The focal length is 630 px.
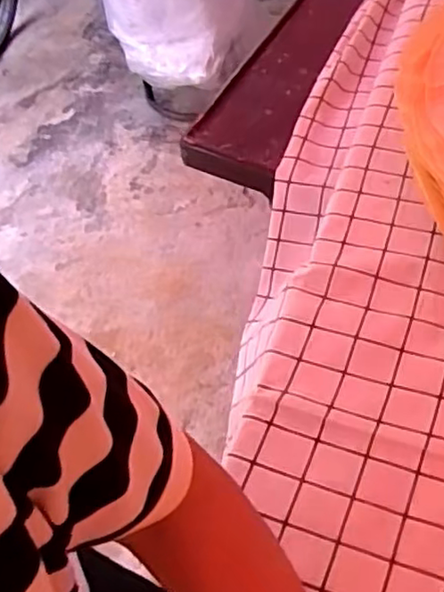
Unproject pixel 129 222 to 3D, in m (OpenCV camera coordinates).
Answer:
(-0.239, -0.201, 1.715)

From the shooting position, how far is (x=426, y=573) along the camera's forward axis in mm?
474

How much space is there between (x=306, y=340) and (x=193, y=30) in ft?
4.07

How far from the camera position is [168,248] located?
5.359ft

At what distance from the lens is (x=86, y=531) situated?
0.33 m

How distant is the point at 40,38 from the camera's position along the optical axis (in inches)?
87.62

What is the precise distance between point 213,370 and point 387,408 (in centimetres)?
92.8

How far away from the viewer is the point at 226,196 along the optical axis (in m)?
1.67

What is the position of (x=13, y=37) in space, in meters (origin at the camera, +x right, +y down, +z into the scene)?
(-0.722, -0.911, 2.252)

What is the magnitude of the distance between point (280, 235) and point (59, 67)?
166.2 centimetres

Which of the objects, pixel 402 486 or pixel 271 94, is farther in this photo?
pixel 271 94

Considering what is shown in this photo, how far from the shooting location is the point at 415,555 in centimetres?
48.1

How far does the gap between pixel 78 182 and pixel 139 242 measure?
0.31 meters

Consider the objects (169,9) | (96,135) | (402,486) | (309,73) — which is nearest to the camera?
(402,486)

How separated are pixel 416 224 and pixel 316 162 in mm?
171

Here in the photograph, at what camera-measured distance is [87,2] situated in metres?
2.23

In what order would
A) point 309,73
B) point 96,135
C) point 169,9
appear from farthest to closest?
point 96,135, point 169,9, point 309,73

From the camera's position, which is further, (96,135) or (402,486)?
(96,135)

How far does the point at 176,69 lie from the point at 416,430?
4.497ft

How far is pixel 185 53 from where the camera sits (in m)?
1.64

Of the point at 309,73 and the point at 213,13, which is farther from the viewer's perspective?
the point at 213,13

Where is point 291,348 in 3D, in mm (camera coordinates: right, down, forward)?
(65, 46, 576)

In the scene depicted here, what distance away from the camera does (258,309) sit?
29.25 inches
